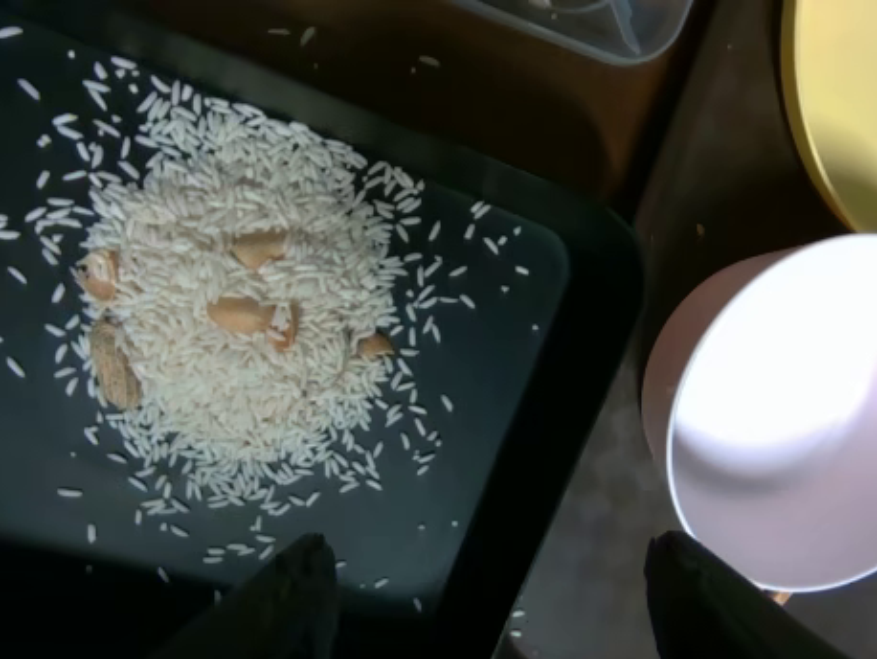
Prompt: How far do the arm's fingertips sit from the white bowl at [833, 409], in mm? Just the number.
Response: 200

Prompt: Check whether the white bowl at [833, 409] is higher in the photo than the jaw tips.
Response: yes

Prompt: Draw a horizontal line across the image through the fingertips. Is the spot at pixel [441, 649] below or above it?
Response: below

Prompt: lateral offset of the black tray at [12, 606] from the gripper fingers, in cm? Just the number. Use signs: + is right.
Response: -14.9

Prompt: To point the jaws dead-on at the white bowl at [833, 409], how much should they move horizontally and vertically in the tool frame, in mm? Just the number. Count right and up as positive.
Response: (136, -56)

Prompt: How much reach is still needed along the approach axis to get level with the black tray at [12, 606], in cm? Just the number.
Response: 6.7

